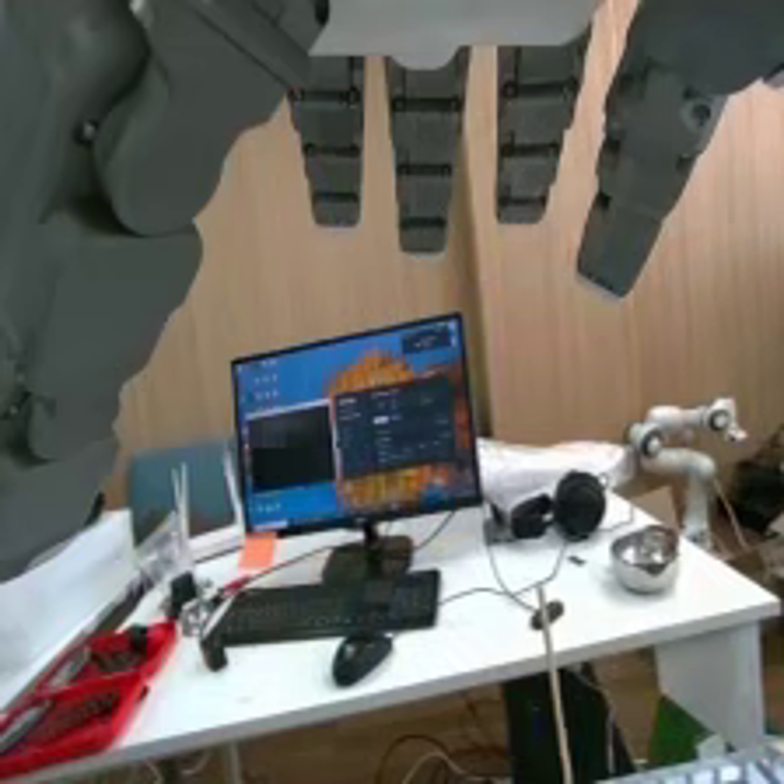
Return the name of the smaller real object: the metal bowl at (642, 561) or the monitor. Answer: the metal bowl
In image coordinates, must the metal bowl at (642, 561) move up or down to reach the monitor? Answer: up
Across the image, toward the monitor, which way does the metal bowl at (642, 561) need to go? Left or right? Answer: left
